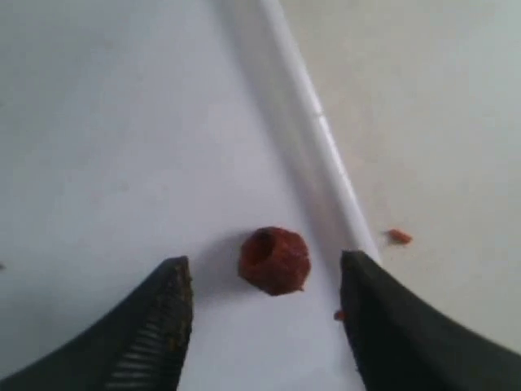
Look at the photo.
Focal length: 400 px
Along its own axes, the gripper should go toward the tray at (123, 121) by 5.2 centimeters left and 3.9 centimeters up.
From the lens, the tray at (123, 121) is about 14.9 centimeters away.
